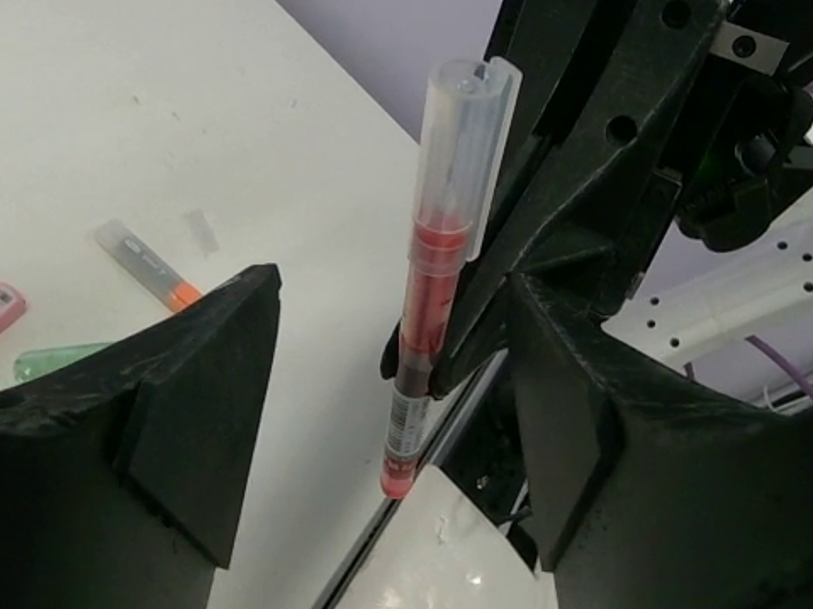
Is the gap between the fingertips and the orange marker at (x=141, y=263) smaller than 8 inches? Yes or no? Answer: no
